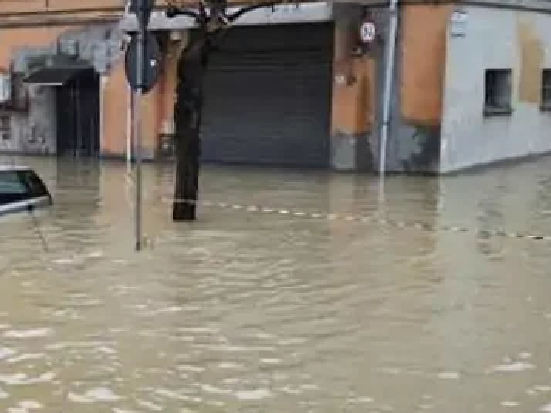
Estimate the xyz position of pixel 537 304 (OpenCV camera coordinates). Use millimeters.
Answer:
(2074, 795, 9035)

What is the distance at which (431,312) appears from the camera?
867cm

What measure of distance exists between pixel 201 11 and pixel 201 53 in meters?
0.49

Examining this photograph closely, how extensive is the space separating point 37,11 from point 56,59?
108 cm

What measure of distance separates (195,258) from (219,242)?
101 cm

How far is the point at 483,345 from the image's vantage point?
7.68 m

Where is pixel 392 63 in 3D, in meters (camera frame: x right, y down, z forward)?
(1.89, -2.37, 18.36)

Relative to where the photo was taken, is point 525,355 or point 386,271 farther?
point 386,271

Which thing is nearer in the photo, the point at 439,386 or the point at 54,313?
the point at 439,386

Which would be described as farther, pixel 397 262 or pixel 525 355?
pixel 397 262

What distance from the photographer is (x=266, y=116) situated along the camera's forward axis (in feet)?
66.0

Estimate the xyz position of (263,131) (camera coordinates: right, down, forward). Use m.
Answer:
(-0.26, -1.40, 20.17)

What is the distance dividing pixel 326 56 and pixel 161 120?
11.3ft

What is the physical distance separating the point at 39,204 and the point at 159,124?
24.2 feet

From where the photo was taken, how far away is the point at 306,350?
24.3 feet

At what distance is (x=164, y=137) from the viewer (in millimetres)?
20514

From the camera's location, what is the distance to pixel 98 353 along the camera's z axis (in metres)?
7.12

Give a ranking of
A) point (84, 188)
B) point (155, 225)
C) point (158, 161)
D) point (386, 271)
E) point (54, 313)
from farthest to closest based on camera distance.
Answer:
point (158, 161), point (84, 188), point (155, 225), point (386, 271), point (54, 313)

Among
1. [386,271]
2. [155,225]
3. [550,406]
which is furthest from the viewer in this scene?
[155,225]

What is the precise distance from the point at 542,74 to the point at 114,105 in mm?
8343

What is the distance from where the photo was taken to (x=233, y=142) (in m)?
20.5

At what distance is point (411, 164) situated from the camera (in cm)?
1847

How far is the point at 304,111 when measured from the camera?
1968cm
